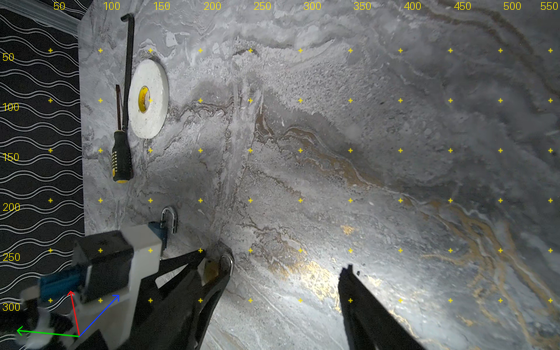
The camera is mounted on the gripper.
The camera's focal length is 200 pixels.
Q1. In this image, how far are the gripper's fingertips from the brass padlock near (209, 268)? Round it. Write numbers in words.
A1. Nineteen centimetres

